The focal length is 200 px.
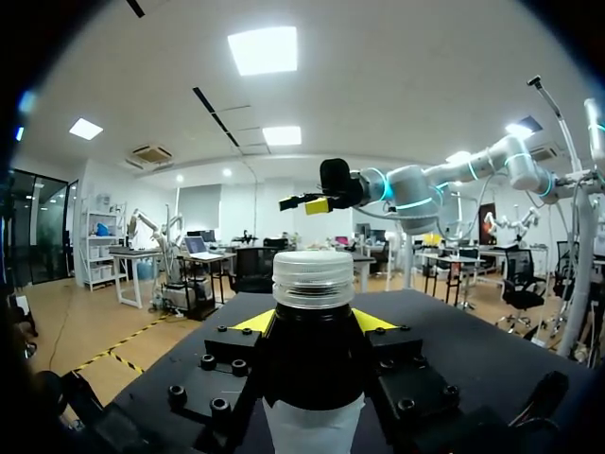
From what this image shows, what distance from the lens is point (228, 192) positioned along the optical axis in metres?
4.838

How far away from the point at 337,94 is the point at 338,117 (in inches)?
21.00

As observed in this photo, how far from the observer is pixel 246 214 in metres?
4.797

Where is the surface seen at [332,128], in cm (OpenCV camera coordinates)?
(36.8, -156.2, 272.4)

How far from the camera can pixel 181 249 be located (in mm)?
2505

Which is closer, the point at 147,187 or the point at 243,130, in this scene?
the point at 243,130

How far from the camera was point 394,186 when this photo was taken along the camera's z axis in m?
0.474

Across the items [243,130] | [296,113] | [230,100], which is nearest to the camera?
[230,100]

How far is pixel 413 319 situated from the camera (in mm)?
441

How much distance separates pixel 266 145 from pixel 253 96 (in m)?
1.426

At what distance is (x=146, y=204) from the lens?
4089 mm

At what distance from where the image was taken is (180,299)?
82.28 inches

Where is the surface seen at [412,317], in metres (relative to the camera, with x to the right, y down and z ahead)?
(0.285, 0.233, 0.458)

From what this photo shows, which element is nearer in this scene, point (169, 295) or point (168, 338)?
point (168, 338)

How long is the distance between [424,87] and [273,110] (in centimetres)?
188.1

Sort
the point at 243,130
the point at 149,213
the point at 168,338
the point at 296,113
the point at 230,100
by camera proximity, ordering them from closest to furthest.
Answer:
1. the point at 168,338
2. the point at 230,100
3. the point at 296,113
4. the point at 243,130
5. the point at 149,213

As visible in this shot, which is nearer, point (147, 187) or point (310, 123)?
point (310, 123)

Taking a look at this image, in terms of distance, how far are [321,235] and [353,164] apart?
1800 mm

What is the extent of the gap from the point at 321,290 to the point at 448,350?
375 millimetres

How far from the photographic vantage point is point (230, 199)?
4.829m

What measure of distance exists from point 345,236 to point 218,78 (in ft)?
13.116

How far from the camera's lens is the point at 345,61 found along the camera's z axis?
1330 mm

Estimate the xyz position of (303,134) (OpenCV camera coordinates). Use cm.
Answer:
(-6.3, -156.0, 296.2)
